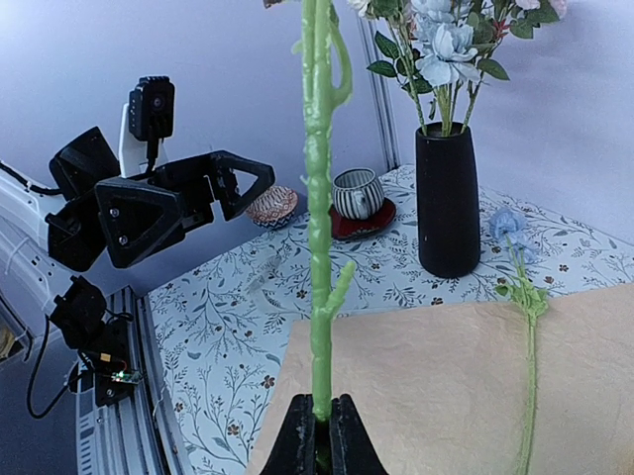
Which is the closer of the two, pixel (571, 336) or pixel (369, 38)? Pixel (571, 336).
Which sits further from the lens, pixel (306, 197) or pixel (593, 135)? Pixel (306, 197).
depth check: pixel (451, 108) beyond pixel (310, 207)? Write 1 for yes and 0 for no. 1
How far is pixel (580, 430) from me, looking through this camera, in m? 0.227 m.
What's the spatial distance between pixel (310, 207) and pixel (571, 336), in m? 0.418 m.
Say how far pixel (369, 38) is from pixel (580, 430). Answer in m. 0.841 m.
